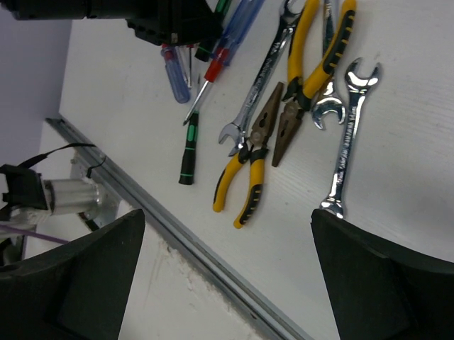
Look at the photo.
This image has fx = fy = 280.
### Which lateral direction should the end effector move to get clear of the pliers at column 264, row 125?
left

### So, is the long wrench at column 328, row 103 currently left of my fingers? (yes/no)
no

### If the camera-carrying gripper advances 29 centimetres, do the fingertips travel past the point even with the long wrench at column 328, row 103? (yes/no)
yes

